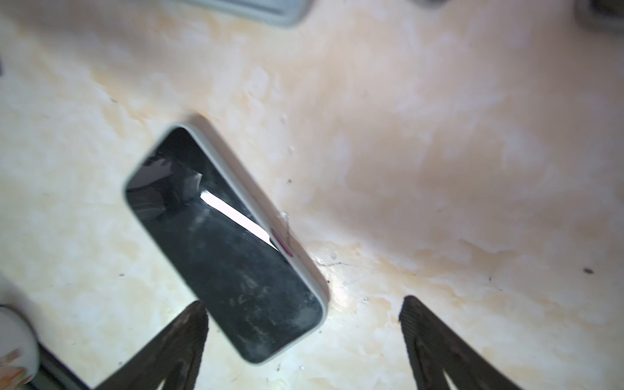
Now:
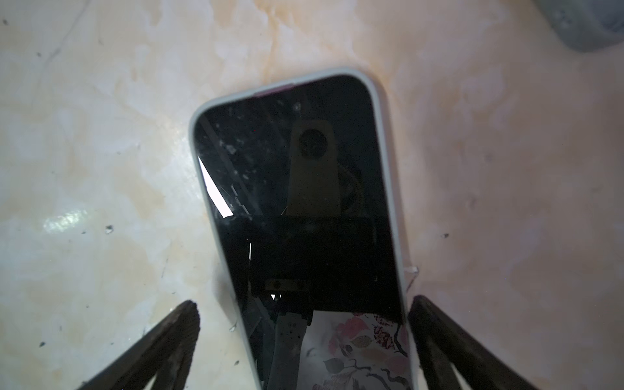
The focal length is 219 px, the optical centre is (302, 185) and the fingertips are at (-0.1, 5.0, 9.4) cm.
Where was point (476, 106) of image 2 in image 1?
[259, 95]
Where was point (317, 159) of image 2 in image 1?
[186, 178]
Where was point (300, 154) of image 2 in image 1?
[178, 178]
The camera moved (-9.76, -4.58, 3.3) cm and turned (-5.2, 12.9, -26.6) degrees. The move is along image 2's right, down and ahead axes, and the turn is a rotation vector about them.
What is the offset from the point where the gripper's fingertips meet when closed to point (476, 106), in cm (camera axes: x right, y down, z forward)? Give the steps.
In image 1: (259, 95)
Lens distortion: small
Corrected for the turn = (259, 95) rotated by (5.2, -12.9, 26.6) degrees = (259, 43)
Disparity in x = 259 − 476 = -217 px
Pixels from centre = 259 − 302 = -43 px
Depth = (focal length × move right − pixels from centre × move ahead) / disparity = (219 × (-9.76) − (-43) × 3.3) / (-217) = (-2137.44 − (-141.9)) / (-217) = -1995.54 / (-217) = 9.2 cm
Right of the camera ≈ 7.4 cm
Down from the camera ≈ -3.1 cm
Offset = (right, down, depth) − fingertips = (7.4, -3.1, 9.2) − (-0.1, 5.0, 9.4) = (7.5, -8.1, -0.2) cm
Between the fingers? no
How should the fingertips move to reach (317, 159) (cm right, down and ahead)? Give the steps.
In image 1: (186, 178)
Lens distortion: small
Corrected for the turn = (186, 178) rotated by (5.2, -12.9, 26.6) degrees = (136, 82)
Disparity in x = 136 − 317 = -181 px
Pixels from centre = 136 − 302 = -166 px
Depth = (focal length × move right − pixels from centre × move ahead) / disparity = (219 × (-9.76) − (-166) × 3.3) / (-181) = (-2137.44 − (-547.8)) / (-181) = -1589.64 / (-181) = 8.8 cm
Right of the camera = (x − centre x) × depth / focal length = (317 − 302) × 8.8 / 219 = 0.6 cm
Down from the camera = (y − centre y) × depth / focal length = (159 − 185) × 8.8 / 219 = -1.0 cm
Offset = (right, down, depth) − fingertips = (0.6, -1.0, 8.8) − (-0.1, 5.0, 9.4) = (0.7, -6.0, -0.6) cm
Between the fingers? no
